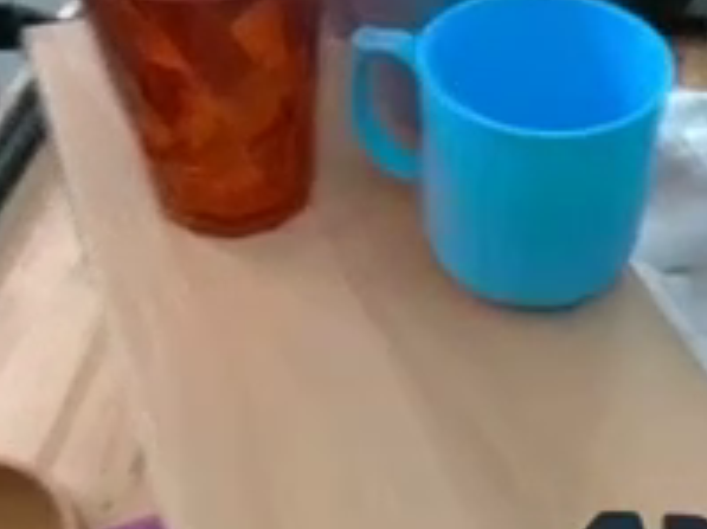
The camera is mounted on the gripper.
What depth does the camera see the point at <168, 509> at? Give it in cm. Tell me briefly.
The point at <168, 509> has a depth from the camera of 37.7 centimeters.
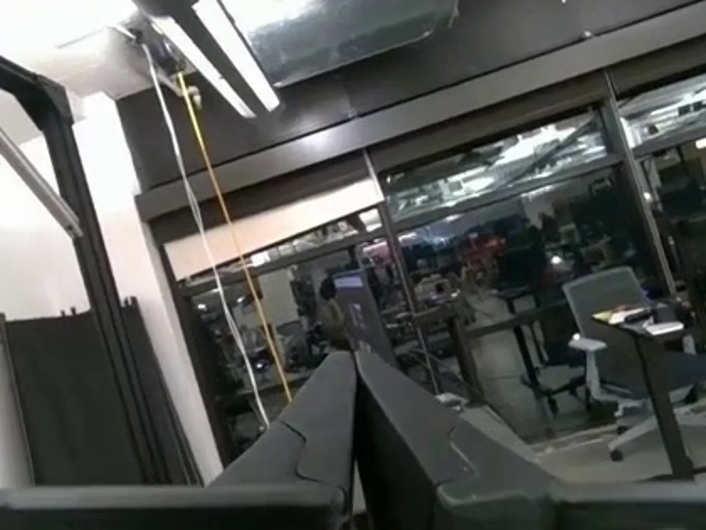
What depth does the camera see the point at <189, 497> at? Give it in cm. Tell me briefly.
The point at <189, 497> has a depth from the camera of 3.4 centimeters.
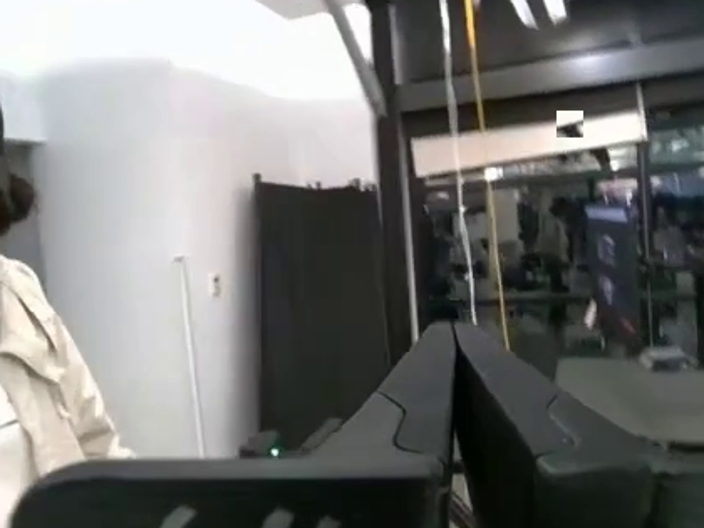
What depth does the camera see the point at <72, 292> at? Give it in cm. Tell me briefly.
The point at <72, 292> has a depth from the camera of 353.9 centimeters.
